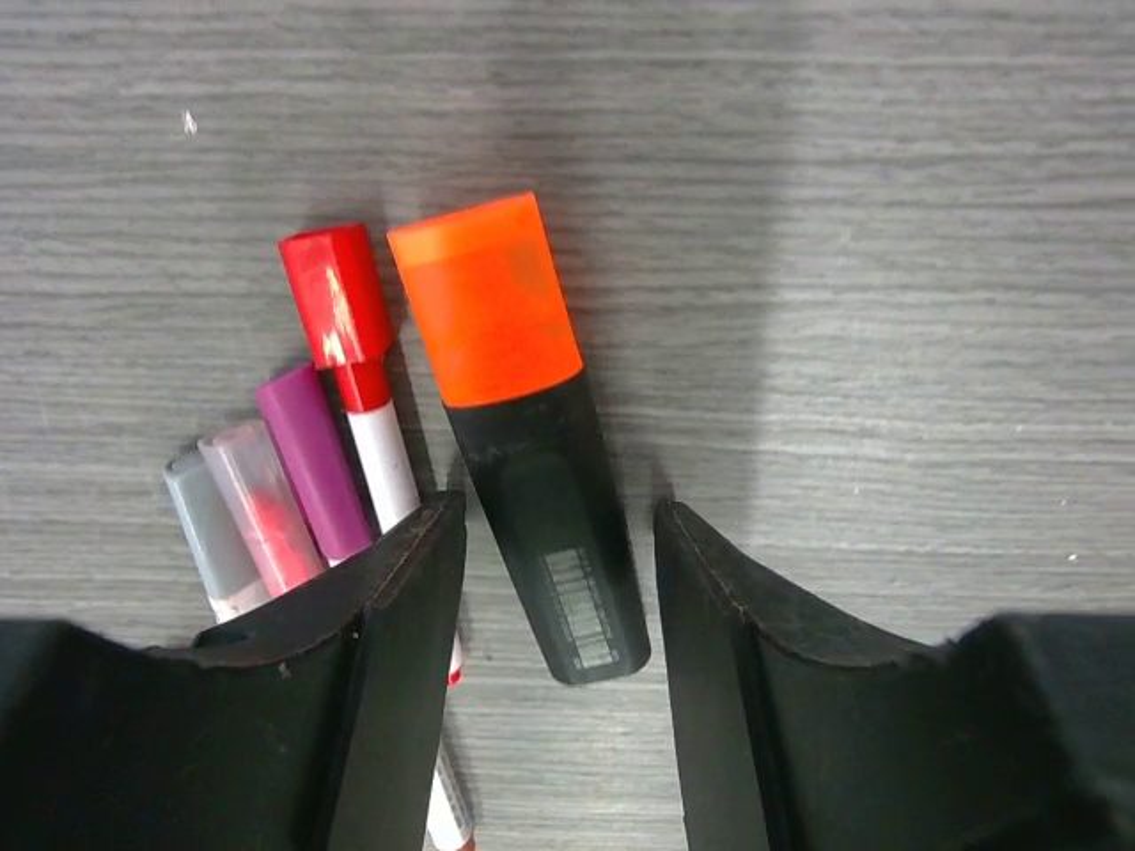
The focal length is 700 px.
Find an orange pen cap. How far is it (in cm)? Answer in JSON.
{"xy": [474, 266], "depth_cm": 11.2}
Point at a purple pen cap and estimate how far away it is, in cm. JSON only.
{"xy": [293, 403], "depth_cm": 13.2}
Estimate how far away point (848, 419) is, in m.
0.142
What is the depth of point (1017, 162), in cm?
12.2
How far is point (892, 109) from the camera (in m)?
0.119
